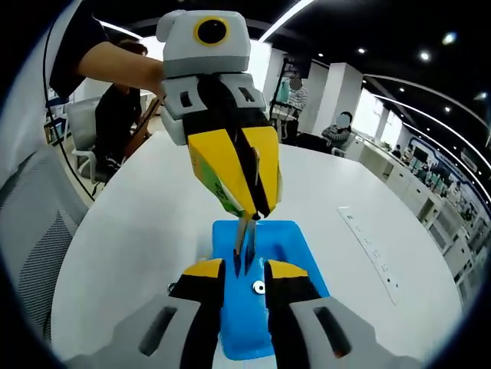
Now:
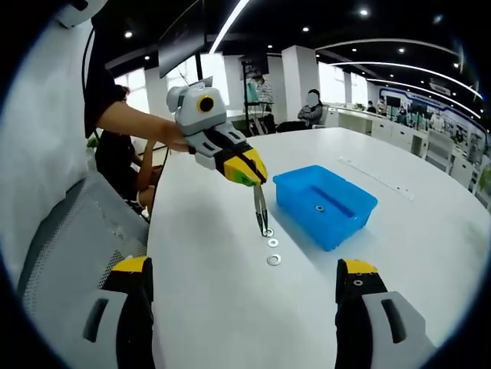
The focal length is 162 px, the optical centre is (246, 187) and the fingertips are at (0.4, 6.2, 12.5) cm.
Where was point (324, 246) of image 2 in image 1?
[226, 351]
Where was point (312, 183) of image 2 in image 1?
[279, 241]
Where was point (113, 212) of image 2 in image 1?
[55, 193]
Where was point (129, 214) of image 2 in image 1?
[71, 196]
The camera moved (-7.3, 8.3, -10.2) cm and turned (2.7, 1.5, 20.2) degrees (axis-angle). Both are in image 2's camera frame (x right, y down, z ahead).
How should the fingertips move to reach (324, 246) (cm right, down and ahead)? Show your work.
In image 1: (226, 351)
Lens distortion: too large to triangulate
Estimated depth ~ 20.2 cm
Right of the camera ~ 11.1 cm
Down from the camera ~ 8.4 cm
Offset = (right, down, depth) - fingertips = (11.1, 8.4, 20.2) - (0.4, 6.2, 12.5) = (10.7, 2.2, 7.7) cm
If I closed now, would that point be between the fingertips? no
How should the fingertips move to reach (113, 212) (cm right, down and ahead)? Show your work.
In image 1: (55, 193)
Lens distortion: too large to triangulate
Estimated depth ~ 21.9 cm
Right of the camera ~ -24.3 cm
Down from the camera ~ 4.5 cm
Offset = (right, down, depth) - fingertips = (-24.3, 4.5, 21.9) - (0.4, 6.2, 12.5) = (-24.7, -1.7, 9.4) cm
If I closed now, would that point be between the fingertips? no
